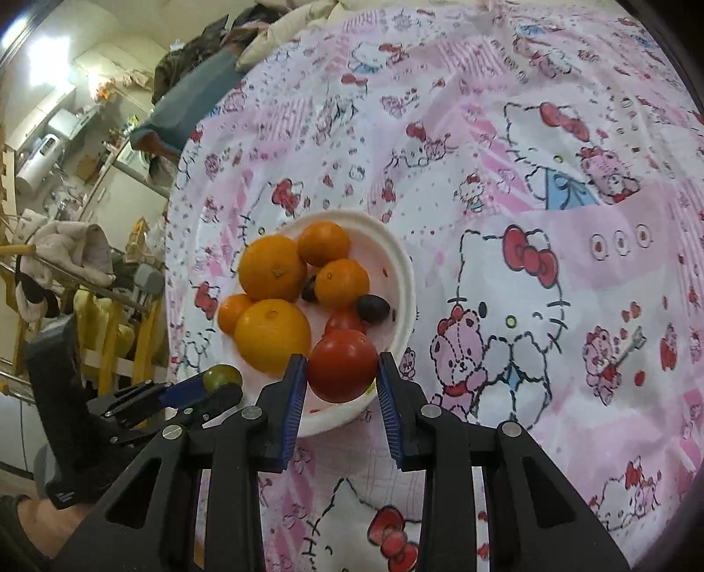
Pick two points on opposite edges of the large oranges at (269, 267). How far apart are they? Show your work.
True size ≈ 6.1 cm
Edges: (238, 267), (306, 268)
Size in the image = √((306 − 238)² + (268 − 267)²) = 68 px
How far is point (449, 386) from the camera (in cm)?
14.9
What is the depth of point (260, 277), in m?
0.220
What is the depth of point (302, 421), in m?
0.180
